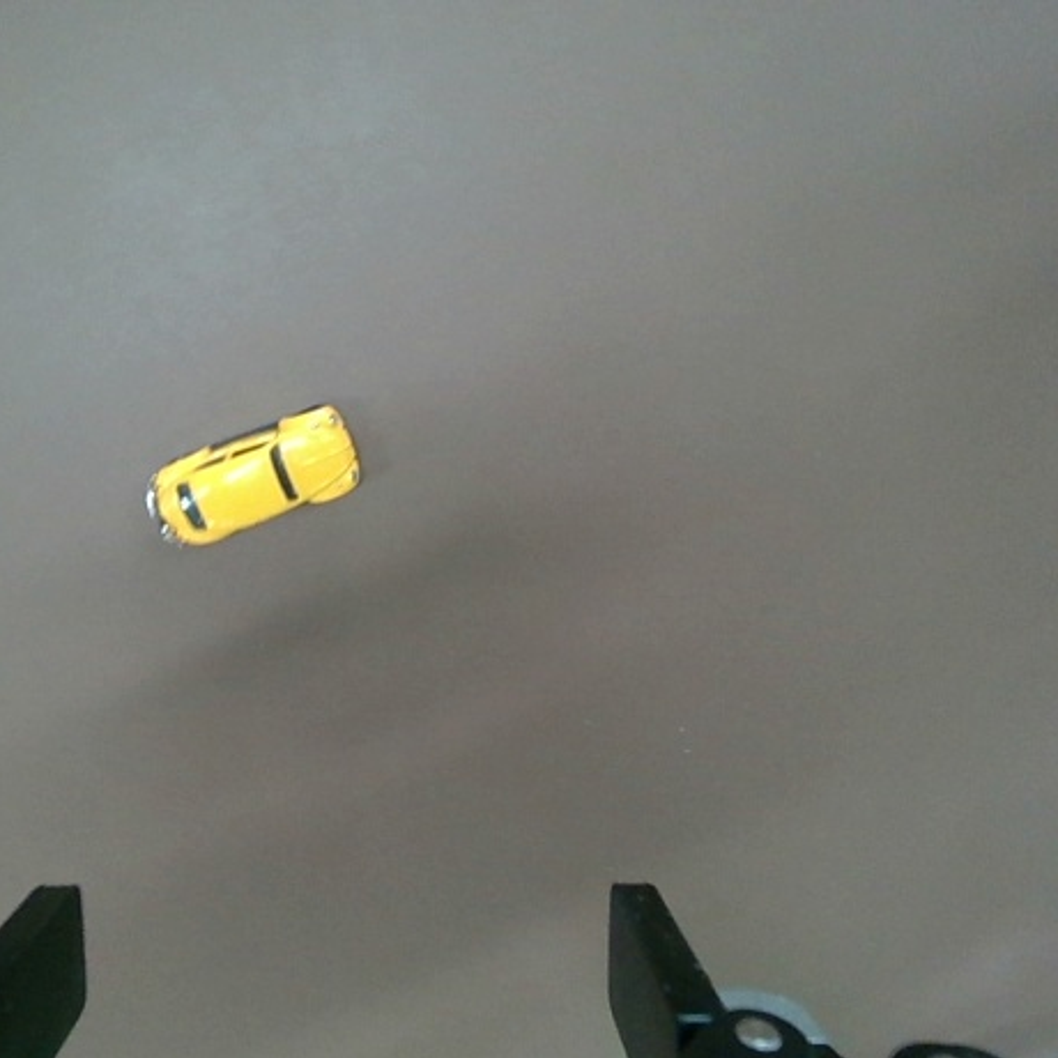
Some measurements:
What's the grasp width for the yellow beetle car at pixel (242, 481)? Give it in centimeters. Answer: 4.6 centimeters
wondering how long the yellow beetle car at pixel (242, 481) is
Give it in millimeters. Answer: 111 millimeters
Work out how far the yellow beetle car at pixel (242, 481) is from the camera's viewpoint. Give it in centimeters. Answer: 44.4 centimeters
